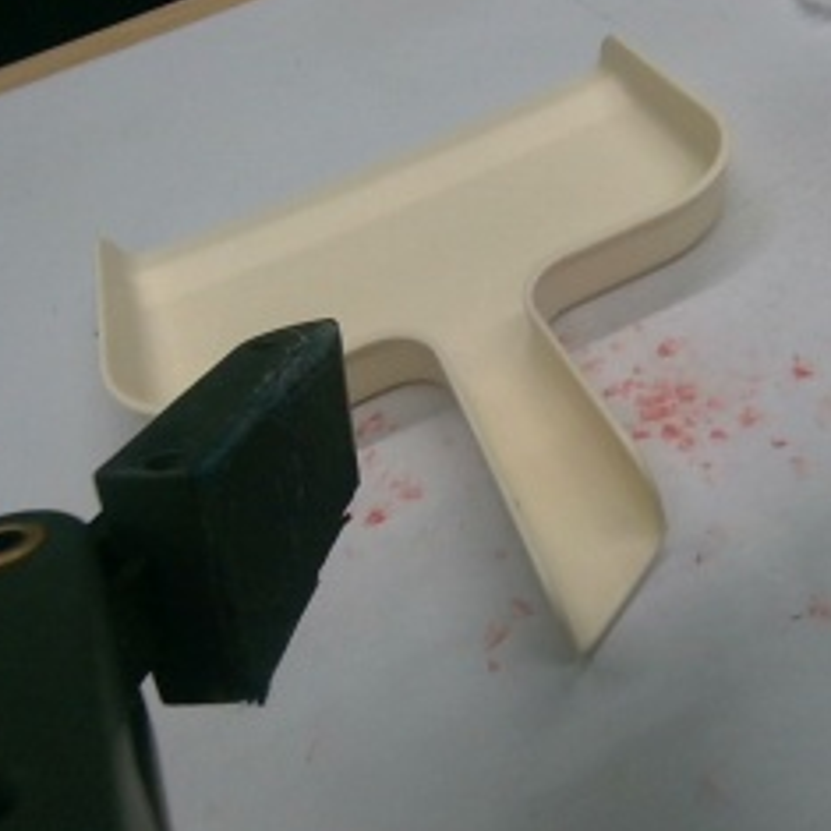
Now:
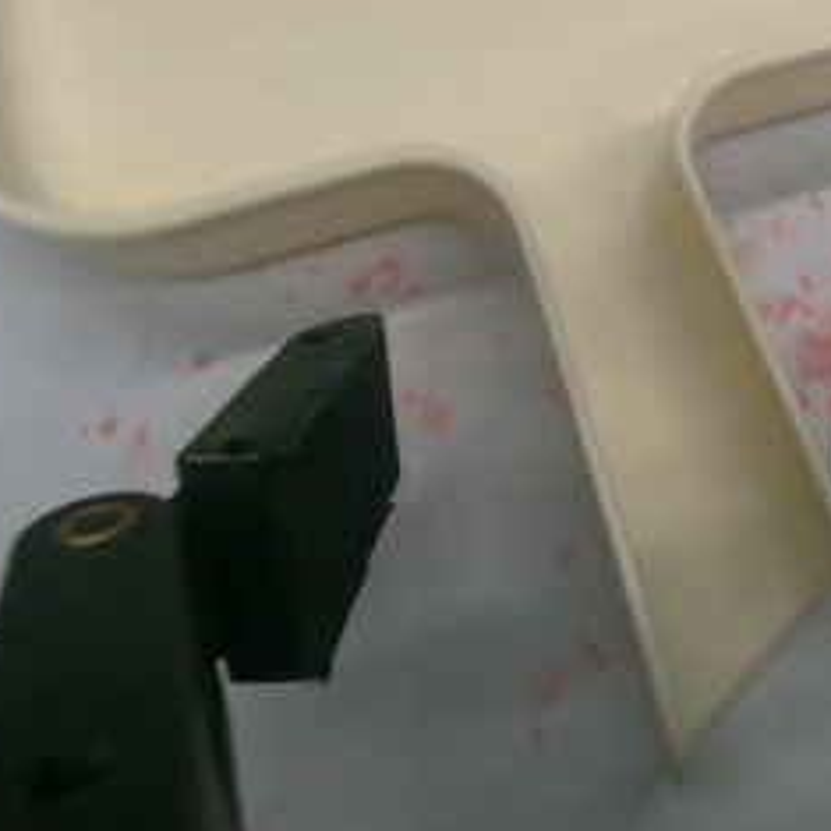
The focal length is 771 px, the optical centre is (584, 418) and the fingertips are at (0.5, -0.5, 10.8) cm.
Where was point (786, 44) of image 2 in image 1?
[591, 241]
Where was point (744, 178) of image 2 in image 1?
[592, 325]
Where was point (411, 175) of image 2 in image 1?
[381, 349]
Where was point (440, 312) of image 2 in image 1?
[410, 435]
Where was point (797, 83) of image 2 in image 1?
[607, 262]
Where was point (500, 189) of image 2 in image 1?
[430, 343]
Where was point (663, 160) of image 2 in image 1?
[522, 313]
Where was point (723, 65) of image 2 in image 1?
[556, 260]
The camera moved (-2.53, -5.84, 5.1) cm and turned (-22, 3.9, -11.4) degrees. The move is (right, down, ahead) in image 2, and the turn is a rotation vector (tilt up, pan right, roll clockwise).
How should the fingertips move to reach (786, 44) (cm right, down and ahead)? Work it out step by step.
Match in image 1: (591, 241)
Lens distortion: small
Corrected for the turn = (591, 241) rotated by (22, -3.9, 11.4) degrees = (609, -118)
Parallax in x = 609 - 786 = -177 px
Pixels from centre = 609 - 584 = 25 px
Depth = (focal length * move right - pixels from centre * move ahead) / parallax = (771 * (-2.53) - 25 * 5.1) / (-177) = (-1950.63 - 127.5) / (-177) = -2078.13 / (-177) = 11.7 cm
Right of the camera = (x - centre x) * depth / focal length = (786 - 584) * 11.7 / 771 = 3.1 cm
Down from the camera = (y - centre y) * depth / focal length = (44 - 418) * 11.7 / 771 = -5.7 cm
From the fingertips = (right, down, depth) - fingertips = (3.1, -5.7, 11.7) - (0.5, -0.5, 10.8) = (2.6, -5.2, 0.9) cm
If I closed now, would that point be between the fingertips? no
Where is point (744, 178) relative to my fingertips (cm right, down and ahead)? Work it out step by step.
Match in image 1: (592, 325)
Lens distortion: small
Corrected for the turn = (592, 325) rotated by (22, -3.9, 11.4) degrees = (590, -7)
Parallax in y = -7 - 178 = -185 px
Pixels from centre = -7 - 418 = -425 px
Depth = (focal length * move down - pixels from centre * move ahead) / parallax = (771 * (-5.84) - (-425) * 5.1) / (-185) = (-4502.64 - (-2167.5)) / (-185) = -2335.14 / (-185) = 12.6 cm
Right of the camera = (x - centre x) * depth / focal length = (744 - 584) * 12.6 / 771 = 2.6 cm
Down from the camera = (y - centre y) * depth / focal length = (178 - 418) * 12.6 / 771 = -3.9 cm
From the fingertips = (right, down, depth) - fingertips = (2.6, -3.9, 12.6) - (0.5, -0.5, 10.8) = (2.1, -3.4, 1.8) cm
If I closed now, would that point be between the fingertips? no
